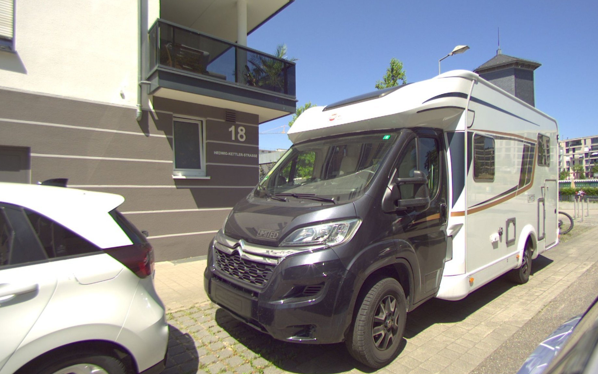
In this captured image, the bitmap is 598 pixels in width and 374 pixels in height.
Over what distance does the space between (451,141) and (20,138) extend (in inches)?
255

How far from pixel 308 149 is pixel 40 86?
4.74 meters

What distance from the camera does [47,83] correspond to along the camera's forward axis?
17.8 ft

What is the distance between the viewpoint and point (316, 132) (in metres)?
4.00

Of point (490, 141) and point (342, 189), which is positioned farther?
point (490, 141)

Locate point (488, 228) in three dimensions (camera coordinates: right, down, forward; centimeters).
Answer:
(231, 48, 397)

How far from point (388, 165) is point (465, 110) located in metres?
1.34

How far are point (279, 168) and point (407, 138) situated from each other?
63.8 inches

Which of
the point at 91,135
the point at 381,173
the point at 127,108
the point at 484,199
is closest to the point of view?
the point at 381,173

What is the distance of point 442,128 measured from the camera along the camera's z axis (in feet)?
11.8

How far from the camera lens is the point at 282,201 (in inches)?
126

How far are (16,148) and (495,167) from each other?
7260mm

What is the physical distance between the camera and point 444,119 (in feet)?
11.4

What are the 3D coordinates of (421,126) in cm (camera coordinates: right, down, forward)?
(125, -59, 331)

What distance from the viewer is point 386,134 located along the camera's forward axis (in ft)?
10.9

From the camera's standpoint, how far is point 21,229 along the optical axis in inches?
67.8

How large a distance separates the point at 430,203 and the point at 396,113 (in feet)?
2.96

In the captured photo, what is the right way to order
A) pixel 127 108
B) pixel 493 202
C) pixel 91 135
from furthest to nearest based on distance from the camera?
pixel 127 108 > pixel 91 135 > pixel 493 202

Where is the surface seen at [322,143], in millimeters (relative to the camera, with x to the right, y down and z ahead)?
(301, -527, 4055)

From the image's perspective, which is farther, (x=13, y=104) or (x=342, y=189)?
(x=13, y=104)

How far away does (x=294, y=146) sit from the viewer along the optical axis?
4367mm

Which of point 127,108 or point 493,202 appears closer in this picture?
point 493,202

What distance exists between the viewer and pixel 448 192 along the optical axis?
11.5 ft
